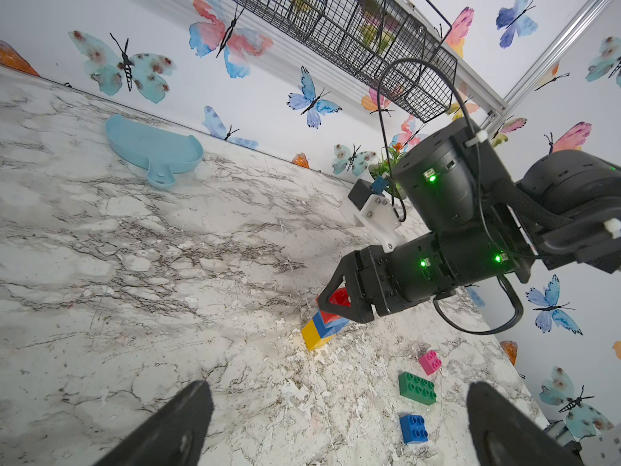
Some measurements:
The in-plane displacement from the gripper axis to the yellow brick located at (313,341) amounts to 3.2 cm left and 20.4 cm down.
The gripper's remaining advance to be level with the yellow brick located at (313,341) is 21.8 cm.
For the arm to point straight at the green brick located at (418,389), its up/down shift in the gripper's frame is 31.4 cm down.
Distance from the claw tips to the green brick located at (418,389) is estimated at 41.1 cm.
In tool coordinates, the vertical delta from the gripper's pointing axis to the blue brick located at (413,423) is 31.5 cm down.
